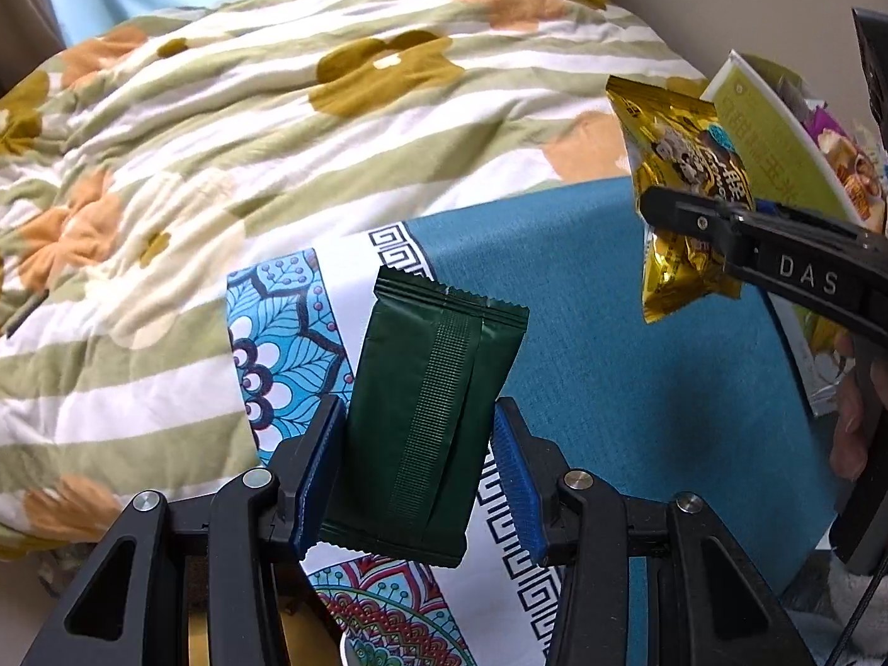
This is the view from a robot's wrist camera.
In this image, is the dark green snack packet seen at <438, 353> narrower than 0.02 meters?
no
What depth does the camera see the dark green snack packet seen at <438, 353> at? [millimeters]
111 millimeters
